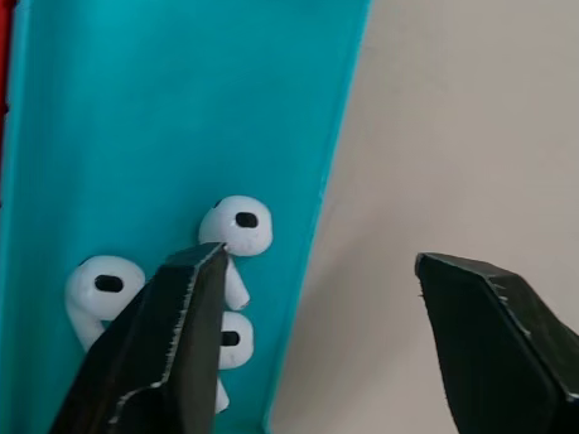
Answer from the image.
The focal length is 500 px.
real distance the surface at (x=81, y=52) to the surface at (x=15, y=28) (inches)	0.6
the surface at (x=81, y=52) z distance from camera (inches)	4.3
front-most of the surface at (x=15, y=28), the surface at (x=424, y=129)	surface at (x=15, y=28)
the surface at (x=444, y=125) camera range (inches)	5.7
the surface at (x=85, y=231) → the surface at (x=444, y=125) length (inches)	4.0
the surface at (x=85, y=231) distance to camera (inches)	4.7
viewer distance to the surface at (x=352, y=174) (inches)	5.4
the surface at (x=319, y=15) observed depth (inches)	5.1
